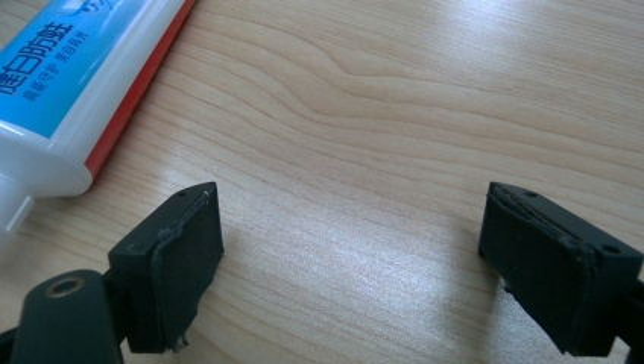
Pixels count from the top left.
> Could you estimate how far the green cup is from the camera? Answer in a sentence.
I can't tell, because I don't see any green cup.
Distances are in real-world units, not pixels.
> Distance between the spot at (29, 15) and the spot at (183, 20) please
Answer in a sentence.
From the spot at (29, 15) to the spot at (183, 20) it is 0.080 metres.
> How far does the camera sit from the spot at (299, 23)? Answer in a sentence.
The distance between the lens and the spot at (299, 23) is 0.155 metres.
